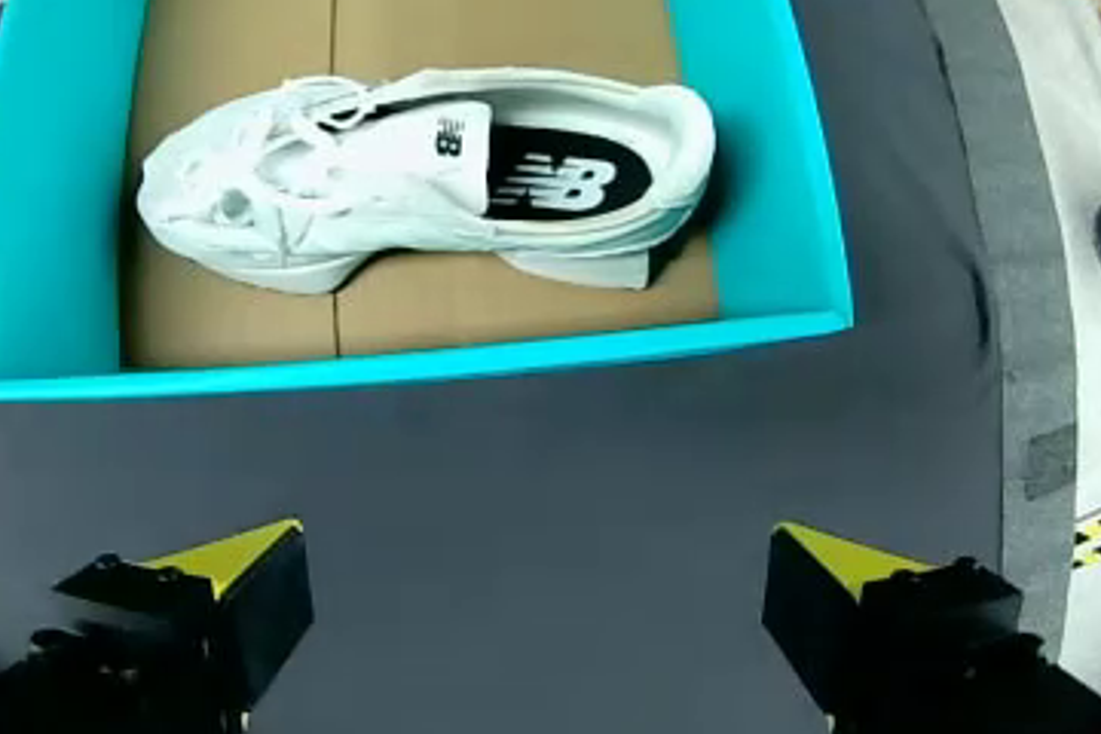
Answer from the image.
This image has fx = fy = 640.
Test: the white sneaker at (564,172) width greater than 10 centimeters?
no
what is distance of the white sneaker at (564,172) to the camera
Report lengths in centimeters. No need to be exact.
30
